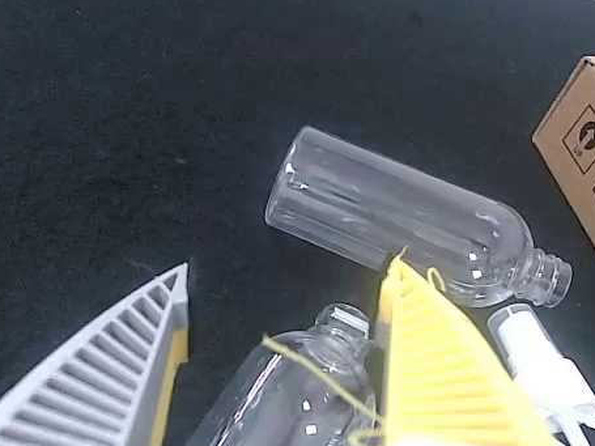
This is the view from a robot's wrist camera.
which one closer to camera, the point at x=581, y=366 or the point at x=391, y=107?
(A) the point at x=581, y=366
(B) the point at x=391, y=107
A
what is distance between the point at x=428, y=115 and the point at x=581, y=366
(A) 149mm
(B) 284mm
A
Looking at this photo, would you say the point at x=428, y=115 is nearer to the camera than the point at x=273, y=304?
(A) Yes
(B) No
B
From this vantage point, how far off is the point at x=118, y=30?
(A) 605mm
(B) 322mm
B
